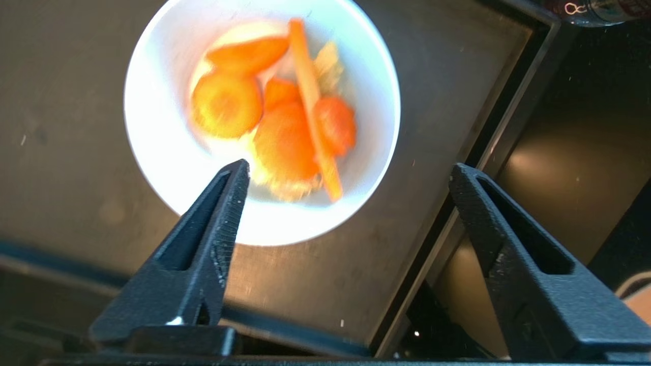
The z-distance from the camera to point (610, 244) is 22 centimeters.
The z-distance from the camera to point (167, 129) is 17 centimeters.
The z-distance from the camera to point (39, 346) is 23 centimeters.
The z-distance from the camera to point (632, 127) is 20 centimeters.
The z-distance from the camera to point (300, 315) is 23 centimeters.
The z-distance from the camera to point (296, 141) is 17 centimeters.
